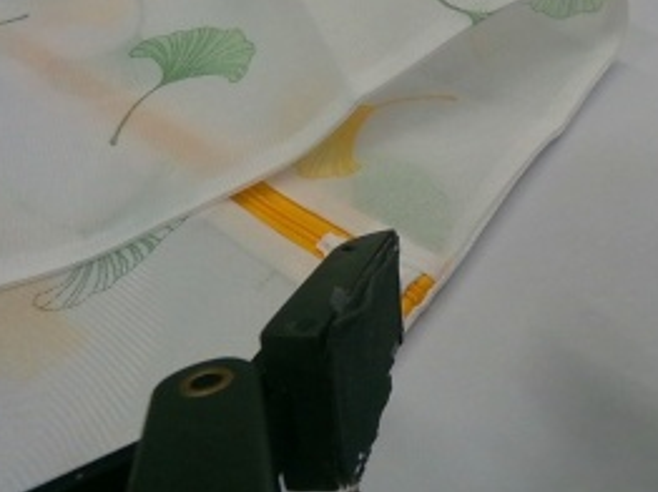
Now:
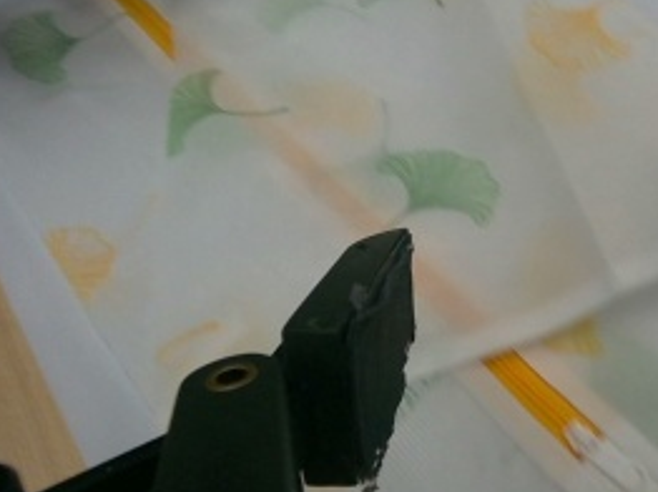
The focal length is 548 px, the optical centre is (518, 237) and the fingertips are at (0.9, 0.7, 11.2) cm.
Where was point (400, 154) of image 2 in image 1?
[155, 38]
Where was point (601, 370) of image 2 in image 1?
[359, 187]
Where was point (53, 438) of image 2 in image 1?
out of view
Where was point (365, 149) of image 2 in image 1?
[115, 39]
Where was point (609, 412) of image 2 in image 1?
[364, 220]
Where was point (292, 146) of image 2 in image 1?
[31, 47]
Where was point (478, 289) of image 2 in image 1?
[228, 137]
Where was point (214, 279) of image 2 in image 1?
out of view
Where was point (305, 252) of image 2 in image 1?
[42, 139]
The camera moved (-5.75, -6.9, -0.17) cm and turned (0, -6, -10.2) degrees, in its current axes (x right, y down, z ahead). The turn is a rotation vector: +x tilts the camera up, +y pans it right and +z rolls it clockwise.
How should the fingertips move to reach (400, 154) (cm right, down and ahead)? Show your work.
In image 1: (155, 38)
Lens distortion: small
Corrected for the turn = (155, 38) rotated by (0, 6, 10.2) degrees = (270, -3)
Shift in y = -3 − 154 = -157 px
Pixels from centre = -3 − 237 = -240 px
Depth = (focal length × move down − pixels from centre × move ahead) ÷ shift = (548 × (-6.9) − (-240) × (-0.17)) ÷ (-157) = (-3781.2 − 40.8) ÷ (-157) = -3822 ÷ (-157) = 24.3 cm
Right of the camera = (x − centre x) × depth ÷ focal length = (400 − 518) × 24.3 ÷ 548 = -5.2 cm
Down from the camera = (y − centre y) × depth ÷ focal length = (154 − 237) × 24.3 ÷ 548 = -3.7 cm
Offset = (right, down, depth) − fingertips = (-5.2, -3.7, 24.3) − (0.9, 0.7, 11.2) = (-6.1, -4.4, 13.1) cm
Is that point where the fingertips would close? no
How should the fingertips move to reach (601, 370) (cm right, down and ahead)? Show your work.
In image 1: (359, 187)
Lens distortion: small
Corrected for the turn = (359, 187) rotated by (0, 6, 10.2) degrees = (430, 166)
Shift in y = 166 − 370 = -204 px
Pixels from centre = 166 − 237 = -71 px
Depth = (focal length × move down − pixels from centre × move ahead) ÷ shift = (548 × (-6.9) − (-71) × (-0.17)) ÷ (-204) = (-3781.2 − 12.07) ÷ (-204) = -3793.27 ÷ (-204) = 18.6 cm
Right of the camera = (x − centre x) × depth ÷ focal length = (601 − 518) × 18.6 ÷ 548 = 2.8 cm
Down from the camera = (y − centre y) × depth ÷ focal length = (370 − 237) × 18.6 ÷ 548 = 4.5 cm
Offset = (right, down, depth) − fingertips = (2.8, 4.5, 18.6) − (0.9, 0.7, 11.2) = (1.9, 3.8, 7.4) cm
Is that point where the fingertips would close? no
